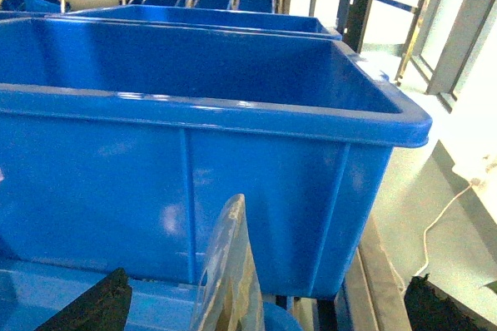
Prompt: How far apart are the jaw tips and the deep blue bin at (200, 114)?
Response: 119 millimetres.

